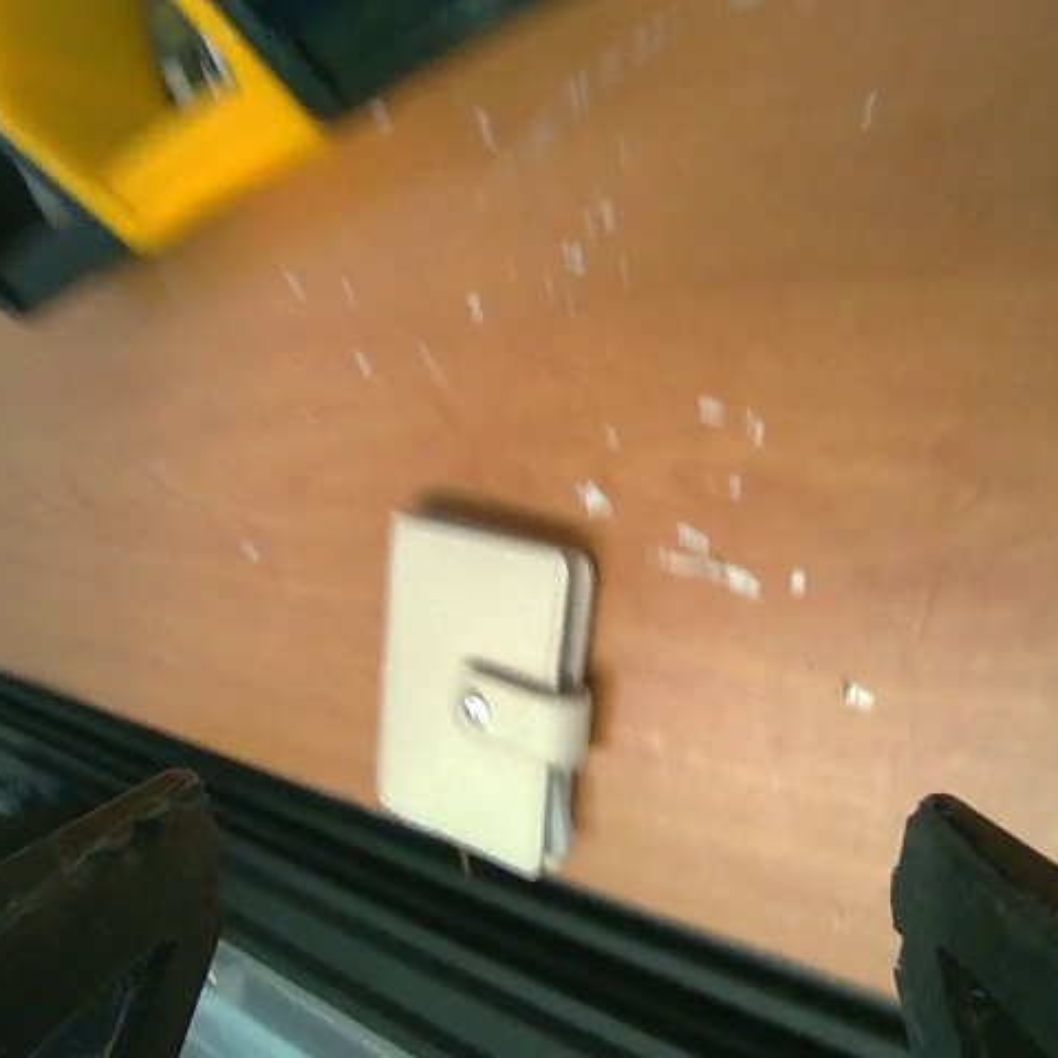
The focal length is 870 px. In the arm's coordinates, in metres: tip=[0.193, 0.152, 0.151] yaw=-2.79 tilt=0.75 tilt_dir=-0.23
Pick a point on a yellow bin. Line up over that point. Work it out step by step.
Yellow bin: pixel (65, 76)
Going straight down, the gripper lands at: (931, 612)
Gap right in the picture: about -0.294 m
Gap up in the picture: about 0.181 m
Picture right, in the arm's axes = (cos(yaw), sin(yaw)) = (cos(-2.79), sin(-2.79)) = (-0.939, -0.344)
Picture up, in the arm's axes = (-sin(yaw), cos(yaw)) = (0.344, -0.939)
Move = gap right * picture right + gap up * picture up = -0.294 * (-0.939, -0.344) + 0.181 * (0.344, -0.939) = (0.338, -0.069) m
Target = tip + move = (0.193, 0.152) + (0.338, -0.069) = (0.531, 0.083) m
Distance to move = sqrt(0.338^2 + (-0.069)^2) = 0.345 m
Already lined up (within 0.02 m)? 0.345 >= 0.02, so no
